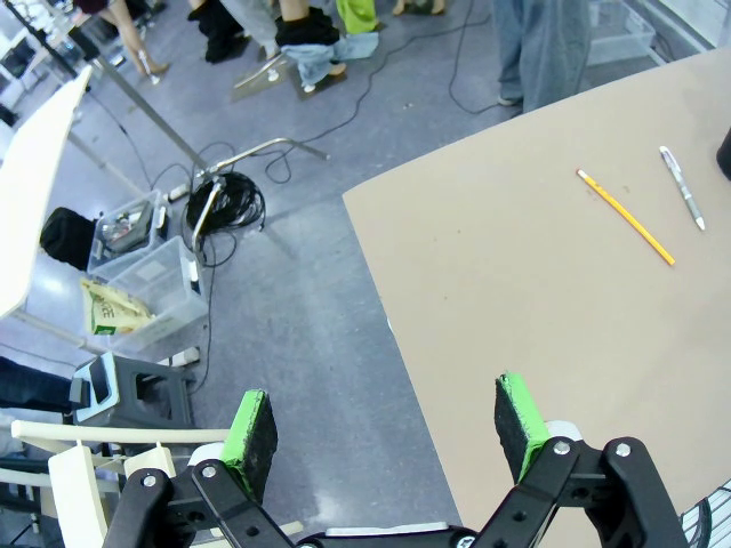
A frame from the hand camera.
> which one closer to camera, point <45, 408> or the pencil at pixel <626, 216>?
Looks like the pencil at pixel <626, 216>.
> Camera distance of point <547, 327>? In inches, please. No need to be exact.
Around 18 inches.
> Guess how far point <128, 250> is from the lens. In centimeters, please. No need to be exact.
It's about 198 centimeters away.
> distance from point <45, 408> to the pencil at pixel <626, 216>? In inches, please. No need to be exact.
It's about 84 inches.
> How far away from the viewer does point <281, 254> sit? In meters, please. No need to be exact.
Estimated at 1.75 meters.
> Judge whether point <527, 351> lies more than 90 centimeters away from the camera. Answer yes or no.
No
